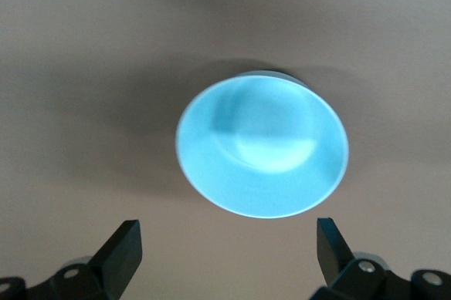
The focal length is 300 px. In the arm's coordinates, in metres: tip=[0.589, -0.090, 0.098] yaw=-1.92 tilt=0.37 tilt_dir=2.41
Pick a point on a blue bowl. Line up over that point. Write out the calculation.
Blue bowl: pixel (263, 143)
Spot straight below the gripper: (251, 135)
Gap right in the picture ≈ 0.010 m
Gap up in the picture ≈ -0.007 m
Picture right, in the arm's axes = (cos(yaw), sin(yaw)) = (cos(-1.92), sin(-1.92)) = (-0.342, -0.940)
Picture up, in the arm's axes = (-sin(yaw), cos(yaw)) = (0.940, -0.342)
Move = gap right × picture right + gap up × picture up = 0.010 × (-0.342, -0.940) + (-0.007) × (0.940, -0.342) = (-0.010, -0.007) m
Goal = tip + move = (0.589, -0.090) + (-0.010, -0.007) = (0.579, -0.097) m
Distance to move = √((-0.010)² + (-0.007)²) = 0.012 m
Lined up before moving (within 0.02 m)? 0.012 < 0.02, so yes
